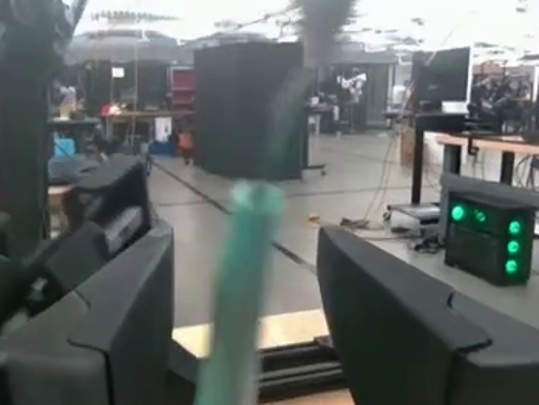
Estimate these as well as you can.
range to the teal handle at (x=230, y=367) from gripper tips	2.6 centimetres
